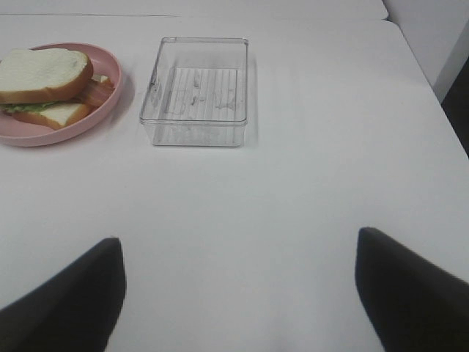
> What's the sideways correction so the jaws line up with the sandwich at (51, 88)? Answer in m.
left by 0.225 m
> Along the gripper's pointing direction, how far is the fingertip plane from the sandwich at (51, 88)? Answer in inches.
14.8 in
